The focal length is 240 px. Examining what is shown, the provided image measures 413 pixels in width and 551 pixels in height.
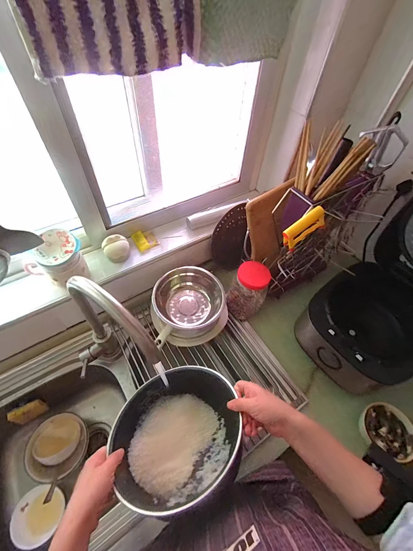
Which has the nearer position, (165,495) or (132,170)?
(165,495)

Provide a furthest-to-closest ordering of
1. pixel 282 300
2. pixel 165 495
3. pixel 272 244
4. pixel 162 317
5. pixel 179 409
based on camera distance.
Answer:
pixel 282 300
pixel 272 244
pixel 162 317
pixel 179 409
pixel 165 495

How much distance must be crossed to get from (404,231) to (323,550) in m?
0.667

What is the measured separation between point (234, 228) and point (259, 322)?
30.3 centimetres

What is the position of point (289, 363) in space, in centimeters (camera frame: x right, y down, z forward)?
(23.3, 24.6, 68.5)

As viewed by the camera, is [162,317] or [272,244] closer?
[162,317]

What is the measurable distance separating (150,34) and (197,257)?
53.1 cm

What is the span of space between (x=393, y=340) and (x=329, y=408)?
0.268m

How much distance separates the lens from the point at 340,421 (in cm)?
60.5

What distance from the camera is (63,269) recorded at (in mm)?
529

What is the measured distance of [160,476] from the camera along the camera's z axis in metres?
0.448

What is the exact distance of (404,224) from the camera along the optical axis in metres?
0.611

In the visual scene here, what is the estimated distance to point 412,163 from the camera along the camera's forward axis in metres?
0.635

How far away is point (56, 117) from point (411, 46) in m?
0.746

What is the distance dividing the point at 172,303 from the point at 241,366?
26.1 cm

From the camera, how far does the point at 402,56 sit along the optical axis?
21.55 inches

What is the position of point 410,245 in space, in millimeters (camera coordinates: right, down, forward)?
(520, -76, 625)

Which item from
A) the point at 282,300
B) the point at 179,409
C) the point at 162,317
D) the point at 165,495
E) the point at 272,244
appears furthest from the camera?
the point at 282,300

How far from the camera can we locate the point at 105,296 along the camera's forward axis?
0.357m

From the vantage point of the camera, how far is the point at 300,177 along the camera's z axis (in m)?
0.502

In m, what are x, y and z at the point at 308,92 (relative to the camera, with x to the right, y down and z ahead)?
(0.252, -0.452, 0.605)

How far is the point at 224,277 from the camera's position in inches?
32.72

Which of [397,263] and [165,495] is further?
[397,263]
